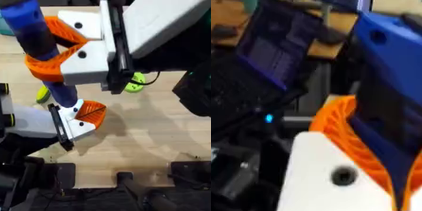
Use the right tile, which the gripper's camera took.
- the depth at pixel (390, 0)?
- 249cm
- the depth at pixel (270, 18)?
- 105cm
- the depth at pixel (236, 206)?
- 37cm
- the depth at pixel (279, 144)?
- 32cm
